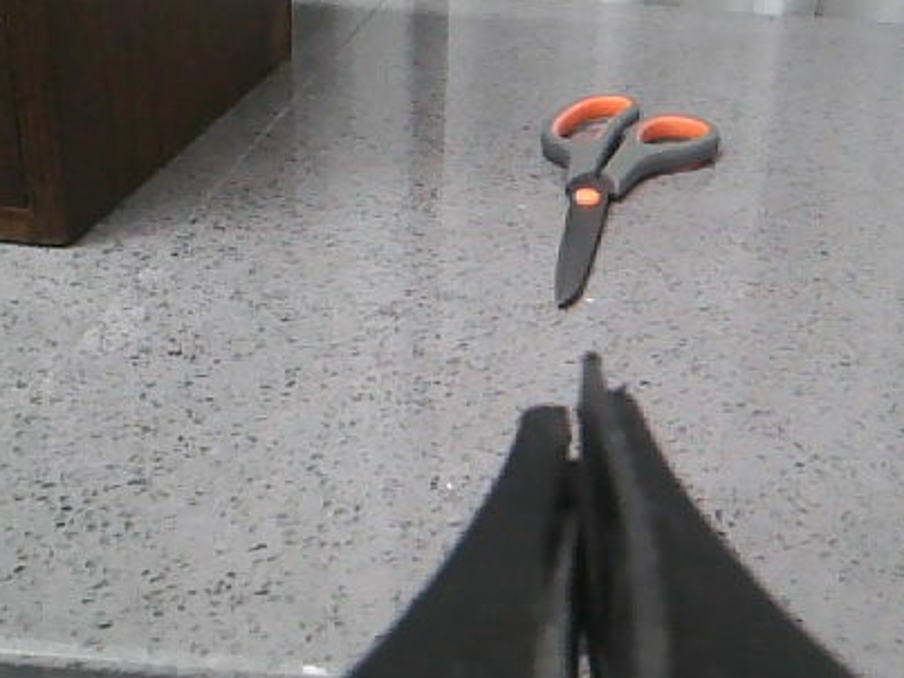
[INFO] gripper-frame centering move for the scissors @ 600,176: right: 0.4 in, down: 3.4 in
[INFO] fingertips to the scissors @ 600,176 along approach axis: 13.1 in
